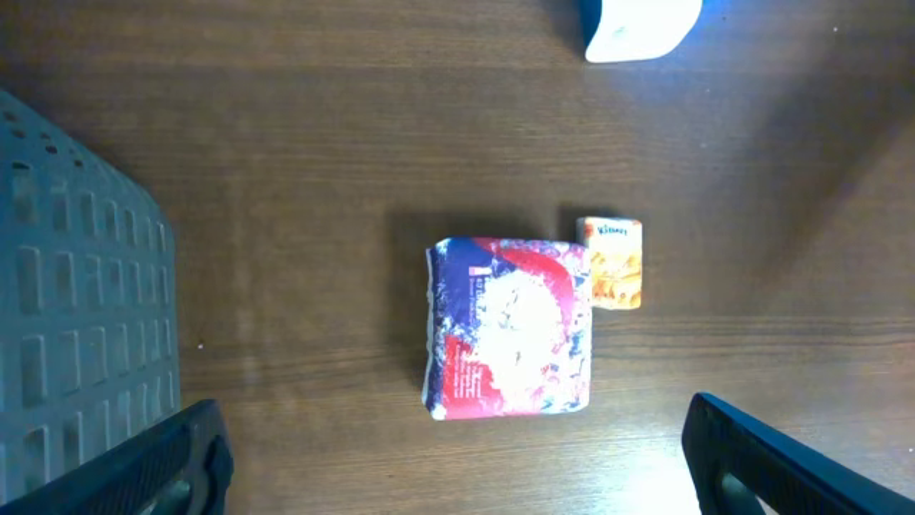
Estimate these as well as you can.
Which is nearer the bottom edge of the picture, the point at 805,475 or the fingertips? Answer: The point at 805,475
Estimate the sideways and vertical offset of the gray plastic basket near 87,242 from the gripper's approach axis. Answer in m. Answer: Left 0.196m / down 0.027m
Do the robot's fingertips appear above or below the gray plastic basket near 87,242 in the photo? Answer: Below
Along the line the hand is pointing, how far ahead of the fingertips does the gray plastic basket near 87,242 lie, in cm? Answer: Roughly 15.1cm
